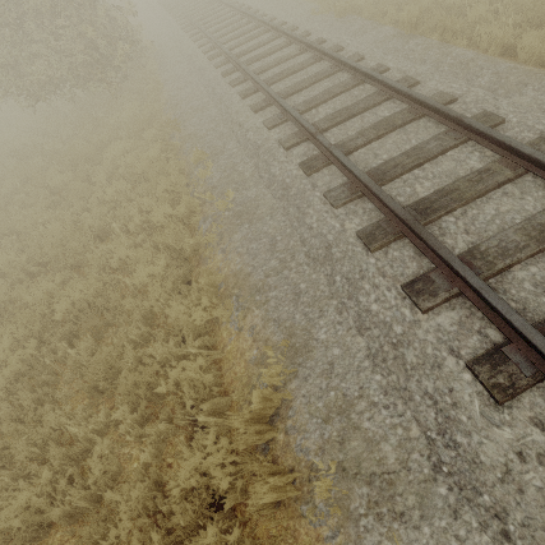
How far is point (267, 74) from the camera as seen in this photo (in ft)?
30.8

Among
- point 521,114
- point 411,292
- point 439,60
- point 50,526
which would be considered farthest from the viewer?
point 439,60

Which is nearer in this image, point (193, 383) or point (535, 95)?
point (193, 383)

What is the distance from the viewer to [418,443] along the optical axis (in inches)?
121

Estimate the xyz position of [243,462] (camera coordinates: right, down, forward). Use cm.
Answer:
(-26, 181, 396)

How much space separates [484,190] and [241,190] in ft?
11.9

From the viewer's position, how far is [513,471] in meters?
2.60

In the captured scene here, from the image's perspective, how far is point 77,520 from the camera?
4.37 meters

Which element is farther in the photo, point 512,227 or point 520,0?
point 520,0

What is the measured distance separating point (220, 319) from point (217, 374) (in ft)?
2.40

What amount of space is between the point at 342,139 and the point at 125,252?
3982mm

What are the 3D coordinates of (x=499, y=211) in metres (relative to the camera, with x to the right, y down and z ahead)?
(2.39, -0.64, 4.10)

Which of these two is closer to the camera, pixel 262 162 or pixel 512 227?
pixel 512 227

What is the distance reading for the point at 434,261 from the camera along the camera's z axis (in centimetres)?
388

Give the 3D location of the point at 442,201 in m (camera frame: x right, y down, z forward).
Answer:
(1.91, -0.80, 4.43)

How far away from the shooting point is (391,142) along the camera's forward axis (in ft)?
18.7

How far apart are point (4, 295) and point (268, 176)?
15.8ft

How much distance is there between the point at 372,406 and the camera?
3.40 meters

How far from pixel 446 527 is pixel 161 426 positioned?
114 inches

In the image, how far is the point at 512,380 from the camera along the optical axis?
2.90 m

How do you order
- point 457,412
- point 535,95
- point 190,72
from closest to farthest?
point 457,412
point 535,95
point 190,72

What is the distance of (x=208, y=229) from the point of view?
6.44 metres

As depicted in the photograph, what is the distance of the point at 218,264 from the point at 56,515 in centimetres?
323
